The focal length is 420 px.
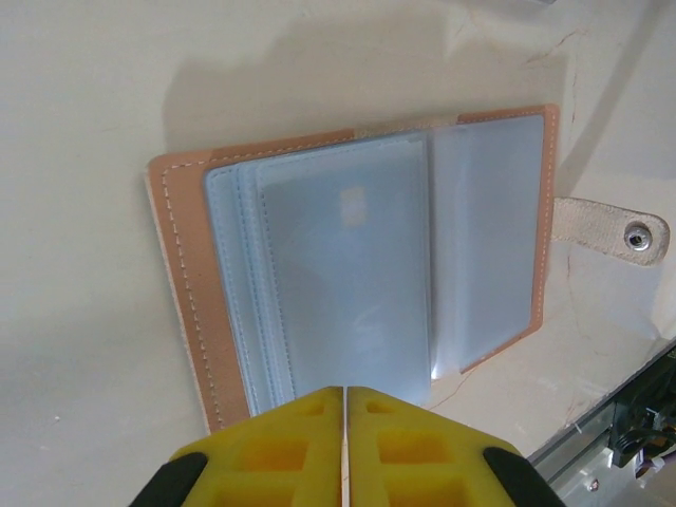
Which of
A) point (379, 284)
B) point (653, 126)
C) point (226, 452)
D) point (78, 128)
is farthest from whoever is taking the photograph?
point (653, 126)

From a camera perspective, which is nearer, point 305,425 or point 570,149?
point 305,425

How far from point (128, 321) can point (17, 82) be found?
0.182 ft

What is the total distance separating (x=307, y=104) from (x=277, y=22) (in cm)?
2.1

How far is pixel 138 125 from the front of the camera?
9.3 centimetres

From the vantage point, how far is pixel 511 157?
159 mm

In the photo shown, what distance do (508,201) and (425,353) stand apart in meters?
0.067

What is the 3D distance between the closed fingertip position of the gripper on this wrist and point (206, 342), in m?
0.042

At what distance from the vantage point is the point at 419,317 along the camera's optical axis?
14.6cm

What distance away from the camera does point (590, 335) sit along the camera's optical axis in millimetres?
253

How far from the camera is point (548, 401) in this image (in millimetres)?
242

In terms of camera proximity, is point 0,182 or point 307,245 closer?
point 0,182

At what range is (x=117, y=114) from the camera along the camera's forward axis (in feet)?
0.296

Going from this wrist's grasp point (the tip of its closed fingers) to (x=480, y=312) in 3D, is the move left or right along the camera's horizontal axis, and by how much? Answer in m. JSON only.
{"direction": "right", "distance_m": 0.055}

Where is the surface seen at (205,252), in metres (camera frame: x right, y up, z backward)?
(-0.034, 0.000, -0.105)

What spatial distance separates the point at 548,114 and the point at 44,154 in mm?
178

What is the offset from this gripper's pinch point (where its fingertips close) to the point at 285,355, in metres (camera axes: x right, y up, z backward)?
(-0.017, 0.006, -0.024)

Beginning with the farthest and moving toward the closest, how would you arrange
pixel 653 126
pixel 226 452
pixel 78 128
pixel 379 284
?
pixel 653 126 > pixel 379 284 > pixel 78 128 > pixel 226 452

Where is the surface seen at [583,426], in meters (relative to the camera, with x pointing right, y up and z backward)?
(0.168, -0.119, -0.281)

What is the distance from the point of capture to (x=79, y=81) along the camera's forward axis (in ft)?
0.279

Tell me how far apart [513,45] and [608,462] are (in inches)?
13.07

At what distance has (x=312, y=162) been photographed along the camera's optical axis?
0.108 metres

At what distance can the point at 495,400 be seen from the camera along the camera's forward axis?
20.8cm

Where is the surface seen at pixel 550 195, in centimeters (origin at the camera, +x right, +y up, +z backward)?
(9.4, 2.5, -18.2)

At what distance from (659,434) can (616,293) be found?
18.2cm

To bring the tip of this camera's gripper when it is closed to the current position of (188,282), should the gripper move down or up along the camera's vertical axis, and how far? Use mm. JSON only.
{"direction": "up", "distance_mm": 27}

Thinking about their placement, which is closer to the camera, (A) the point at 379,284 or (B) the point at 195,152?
(B) the point at 195,152
